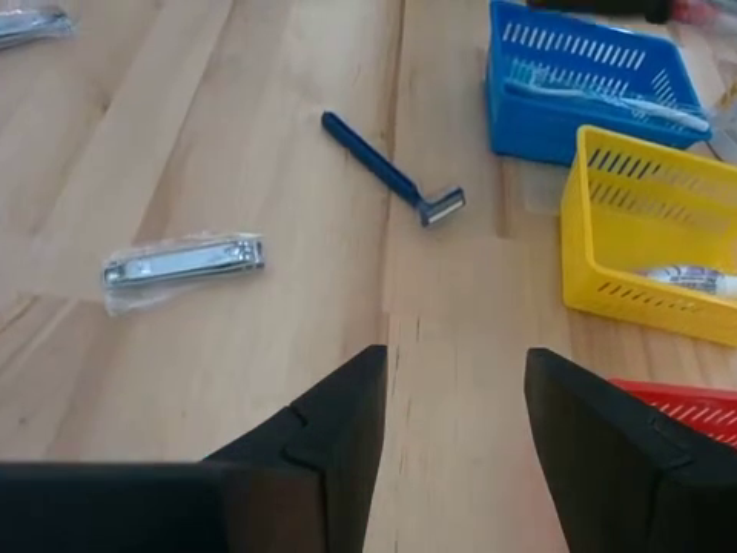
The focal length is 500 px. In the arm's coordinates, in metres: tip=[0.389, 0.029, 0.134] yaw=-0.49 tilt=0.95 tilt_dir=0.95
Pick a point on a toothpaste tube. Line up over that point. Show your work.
Toothpaste tube: at (708, 278)
Going straight down, the gripper lands at: (381, 491)
Offset right in the picture ~ 0.195 m
Offset up in the picture ~ 0.128 m
Picture right, in the arm's axes = (cos(yaw), sin(yaw)) = (cos(-0.49), sin(-0.49)) = (0.882, -0.471)
Picture up, in the arm's axes = (-sin(yaw), cos(yaw)) = (0.471, 0.882)
Move = offset right * picture right + offset up * picture up = 0.195 * (0.882, -0.471) + 0.128 * (0.471, 0.882) = (0.232, 0.021) m
New position = tip + move = (0.389, 0.029) + (0.232, 0.021) = (0.621, 0.050) m
Distance to move = sqrt(0.232**2 + 0.021**2) = 0.233 m
Lined up before moving (within 0.02 m)? 0.233 >= 0.02, so no
